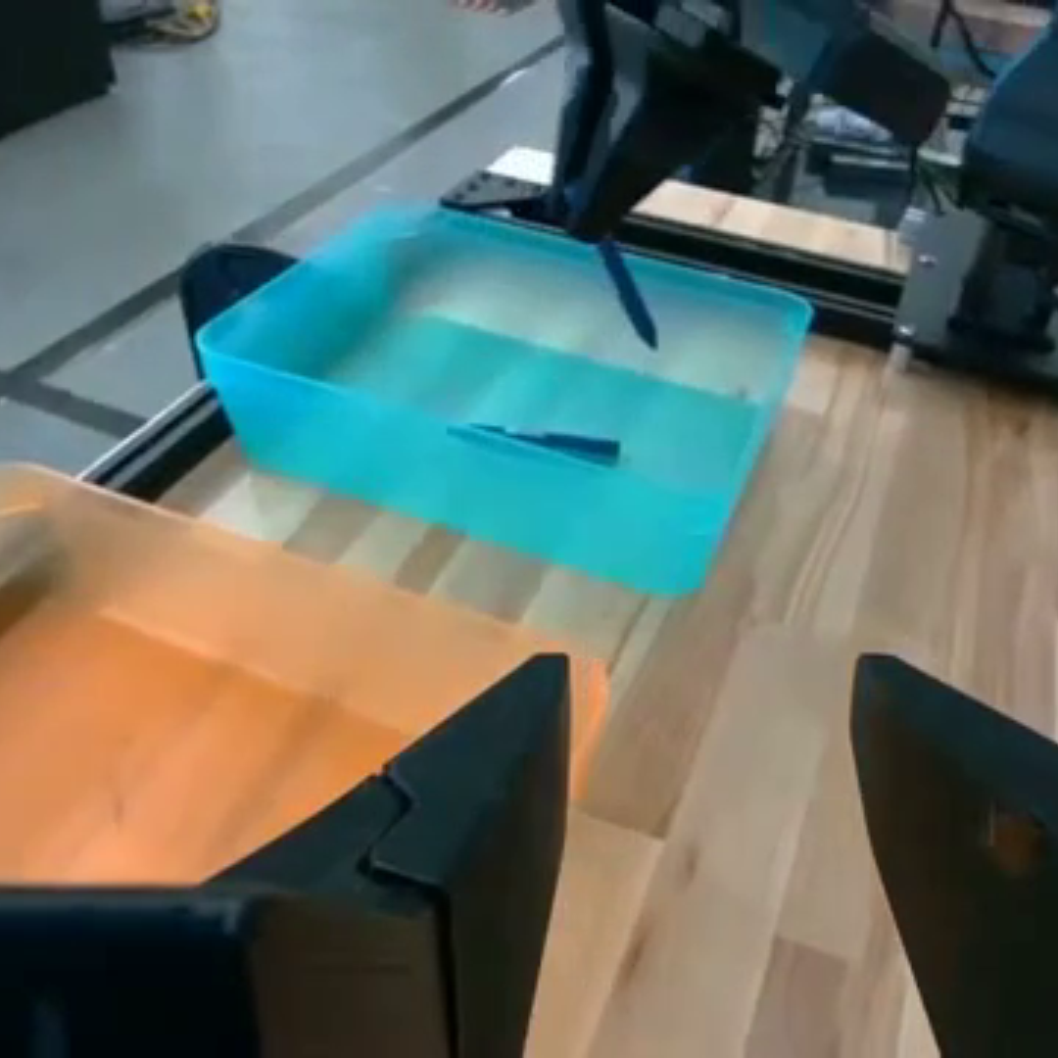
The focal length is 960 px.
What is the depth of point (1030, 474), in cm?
51.6
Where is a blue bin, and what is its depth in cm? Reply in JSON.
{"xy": [442, 336], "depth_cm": 56.7}
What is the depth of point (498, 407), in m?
0.518
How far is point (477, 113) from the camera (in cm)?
317.4
